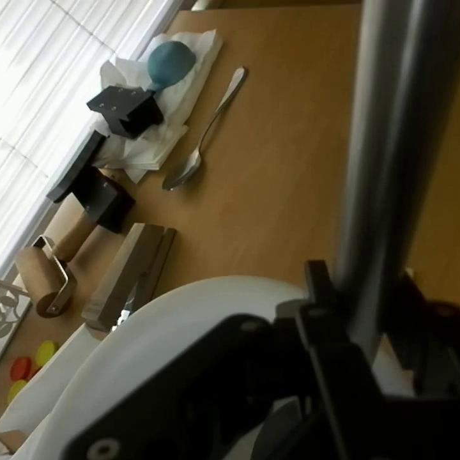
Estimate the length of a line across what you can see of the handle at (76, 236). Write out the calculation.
Physical size ≈ 7.2 cm
Endpoints: (58, 259), (90, 219)
Apparent size = √((90 − 58)² + (259 − 219)²) = 51 px
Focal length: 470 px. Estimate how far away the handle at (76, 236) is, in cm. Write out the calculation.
Distance from the camera = focal length × physical size / apparent size = 470 × 7.2 / 51 = 66.4 cm
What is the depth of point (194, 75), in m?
0.662
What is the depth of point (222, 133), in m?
0.598
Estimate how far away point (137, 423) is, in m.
0.088
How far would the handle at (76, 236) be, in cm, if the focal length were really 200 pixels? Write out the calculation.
Distance from the camera = focal length × physical size / apparent size = 200 × 7.2 / 51 = 28.2 cm
